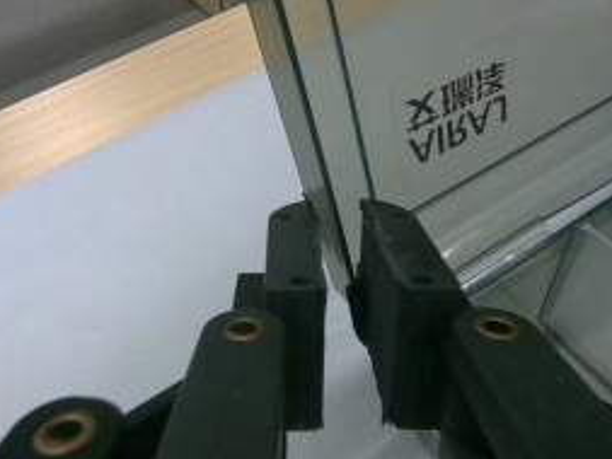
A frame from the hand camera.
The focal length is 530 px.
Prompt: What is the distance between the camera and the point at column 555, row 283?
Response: 128 mm.

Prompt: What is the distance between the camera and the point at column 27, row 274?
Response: 178 mm.

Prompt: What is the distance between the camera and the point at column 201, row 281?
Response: 168 mm.

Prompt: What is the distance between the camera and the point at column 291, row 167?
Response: 196 mm.

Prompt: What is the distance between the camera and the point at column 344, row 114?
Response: 90 mm.

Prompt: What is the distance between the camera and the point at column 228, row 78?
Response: 273 mm.

